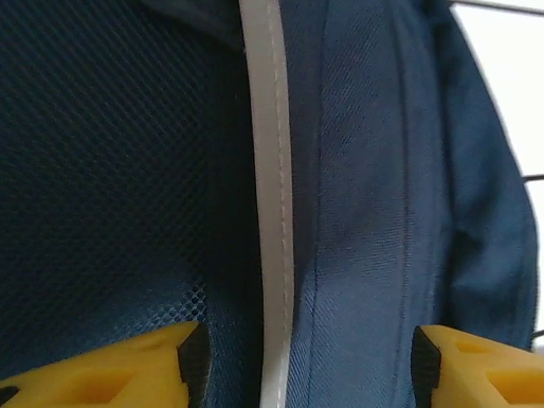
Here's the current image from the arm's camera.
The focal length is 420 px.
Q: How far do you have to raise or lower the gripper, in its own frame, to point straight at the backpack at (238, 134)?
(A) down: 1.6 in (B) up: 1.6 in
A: (B)
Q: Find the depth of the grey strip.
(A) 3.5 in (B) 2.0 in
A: (A)
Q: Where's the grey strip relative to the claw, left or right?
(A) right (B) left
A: (B)
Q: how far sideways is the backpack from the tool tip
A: Left: 0.7 in.
